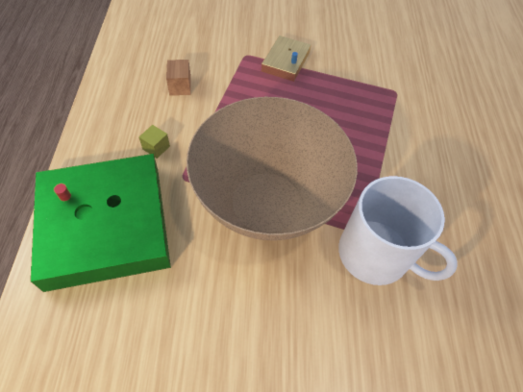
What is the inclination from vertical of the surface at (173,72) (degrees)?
90
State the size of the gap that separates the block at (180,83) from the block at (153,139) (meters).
0.09
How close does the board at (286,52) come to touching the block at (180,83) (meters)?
0.12
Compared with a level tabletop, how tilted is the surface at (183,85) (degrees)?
90
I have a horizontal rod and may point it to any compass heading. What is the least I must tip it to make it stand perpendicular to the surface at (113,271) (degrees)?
0
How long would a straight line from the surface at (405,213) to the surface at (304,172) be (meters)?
0.14
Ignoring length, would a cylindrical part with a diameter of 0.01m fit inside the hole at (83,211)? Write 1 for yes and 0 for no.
1
